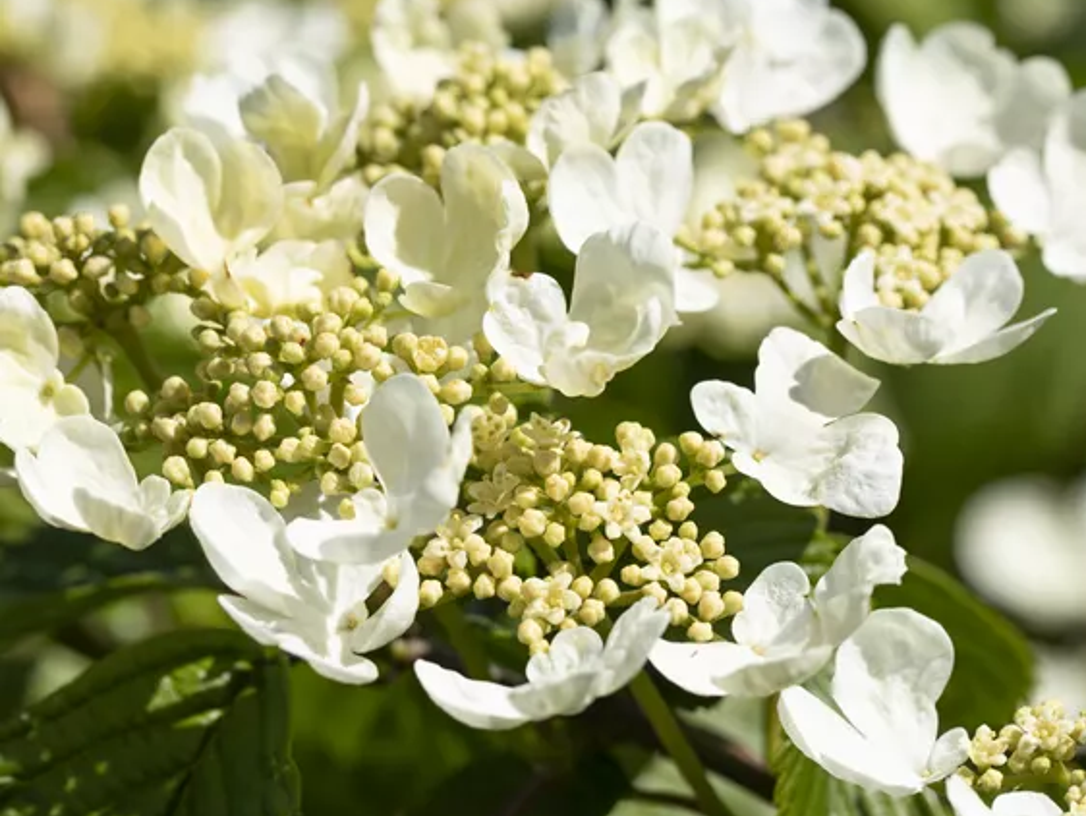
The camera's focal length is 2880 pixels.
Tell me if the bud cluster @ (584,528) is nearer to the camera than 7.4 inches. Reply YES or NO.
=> NO.
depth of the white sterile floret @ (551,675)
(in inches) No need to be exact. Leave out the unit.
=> 13
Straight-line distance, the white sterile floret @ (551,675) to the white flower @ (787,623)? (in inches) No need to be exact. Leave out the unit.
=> 1
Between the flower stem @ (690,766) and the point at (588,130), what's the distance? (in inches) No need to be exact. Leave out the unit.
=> 3
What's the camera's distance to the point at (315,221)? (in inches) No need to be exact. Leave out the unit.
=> 15
